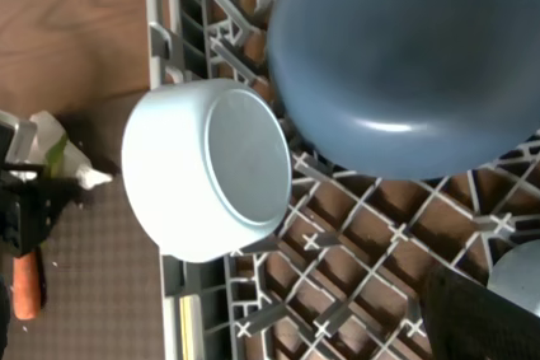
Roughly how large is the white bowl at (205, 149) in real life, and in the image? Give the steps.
True span ~ 10.0 cm
Edge pixels: (173, 85), (238, 248)
Span in the image = sqrt((238 - 173)**2 + (248 - 85)**2) = 175 px
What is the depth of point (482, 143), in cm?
23.6
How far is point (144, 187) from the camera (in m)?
0.219
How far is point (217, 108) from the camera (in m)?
0.225
